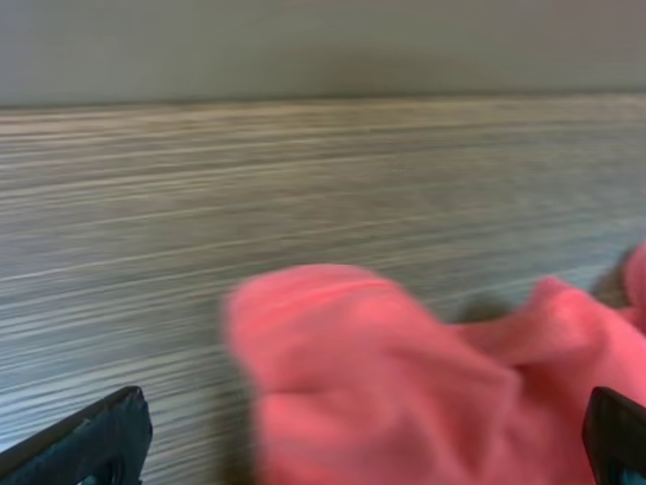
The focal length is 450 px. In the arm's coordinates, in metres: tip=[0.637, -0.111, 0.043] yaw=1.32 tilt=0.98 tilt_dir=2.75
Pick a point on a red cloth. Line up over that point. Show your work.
Red cloth: at (415, 408)
Going straight down, the gripper lands at: (339, 431)
Gap right in the image ≈ 0.022 m
Gap up in the image ≈ 0.008 m
Image right, in the arm's axes = (cos(yaw), sin(yaw)) = (cos(1.32), sin(1.32)) = (0.248, 0.969)
Image up, in the arm's axes = (-sin(yaw), cos(yaw)) = (-0.969, 0.248)
Move = gap right · image right + gap up · image up = 0.022 · (0.248, 0.969) + 0.008 · (-0.969, 0.248) = (-0.002, 0.023) m
New position = tip + move = (0.637, -0.111) + (-0.002, 0.023) = (0.635, -0.088) m
Distance to move = √((-0.002)² + 0.023²) = 0.023 m
Lined up before the move (within 0.02 m)? 0.023 ≥ 0.02, so no
